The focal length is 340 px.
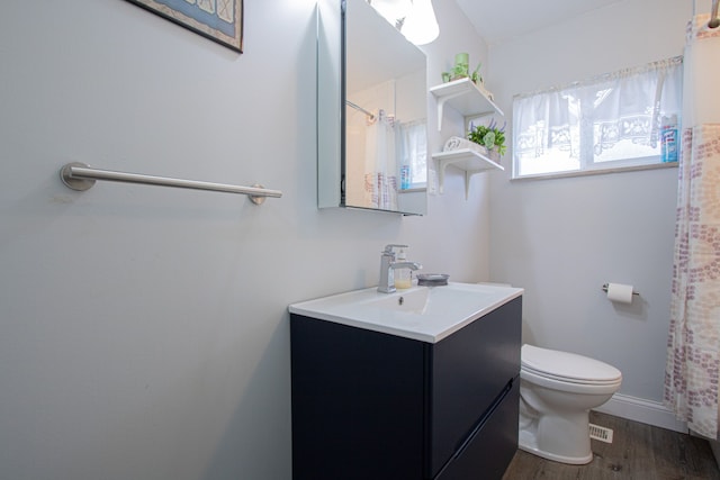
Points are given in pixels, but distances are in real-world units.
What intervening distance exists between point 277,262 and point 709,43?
2.29 meters

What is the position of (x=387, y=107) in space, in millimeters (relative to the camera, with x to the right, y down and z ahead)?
(113, -544, 1380)

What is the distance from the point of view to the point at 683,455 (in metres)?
1.68

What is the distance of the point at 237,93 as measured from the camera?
35.8 inches

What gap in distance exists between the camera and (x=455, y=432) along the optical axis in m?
0.87

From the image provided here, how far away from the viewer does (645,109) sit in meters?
1.98

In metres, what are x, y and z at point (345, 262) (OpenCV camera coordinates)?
(-0.05, 0.08, 1.25)

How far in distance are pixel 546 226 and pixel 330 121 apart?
1865 mm

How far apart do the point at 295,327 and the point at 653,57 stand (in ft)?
8.23

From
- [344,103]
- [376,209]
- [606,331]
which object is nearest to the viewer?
[344,103]

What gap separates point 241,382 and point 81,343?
0.40 metres

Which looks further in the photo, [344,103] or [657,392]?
[657,392]

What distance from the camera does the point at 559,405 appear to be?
162 cm

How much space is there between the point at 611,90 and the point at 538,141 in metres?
0.47

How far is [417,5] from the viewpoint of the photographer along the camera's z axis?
57.2 inches

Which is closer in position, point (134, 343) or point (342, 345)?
point (134, 343)

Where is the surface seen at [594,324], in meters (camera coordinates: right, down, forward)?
(1.50, 0.54, 2.15)

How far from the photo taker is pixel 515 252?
2.46 meters

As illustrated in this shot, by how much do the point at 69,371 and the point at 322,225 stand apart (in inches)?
28.8

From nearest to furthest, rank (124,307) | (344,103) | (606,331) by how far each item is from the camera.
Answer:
(124,307), (344,103), (606,331)

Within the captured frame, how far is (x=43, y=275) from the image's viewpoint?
2.01ft

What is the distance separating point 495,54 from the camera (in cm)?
251

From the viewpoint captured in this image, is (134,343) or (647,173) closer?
(134,343)
